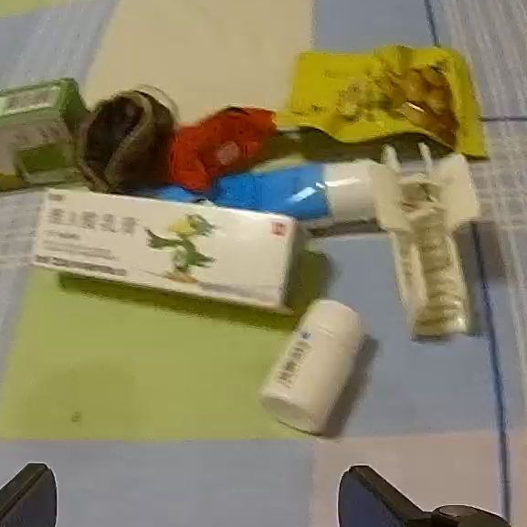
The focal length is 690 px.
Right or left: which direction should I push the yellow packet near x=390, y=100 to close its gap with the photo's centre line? left
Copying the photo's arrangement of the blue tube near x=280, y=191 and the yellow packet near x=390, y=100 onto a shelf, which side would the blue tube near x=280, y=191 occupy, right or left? left
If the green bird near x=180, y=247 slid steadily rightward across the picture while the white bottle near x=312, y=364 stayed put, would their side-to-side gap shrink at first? yes
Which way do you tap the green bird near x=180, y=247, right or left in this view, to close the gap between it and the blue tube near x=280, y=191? right
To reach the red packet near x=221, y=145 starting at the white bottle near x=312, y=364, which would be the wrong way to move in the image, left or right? right
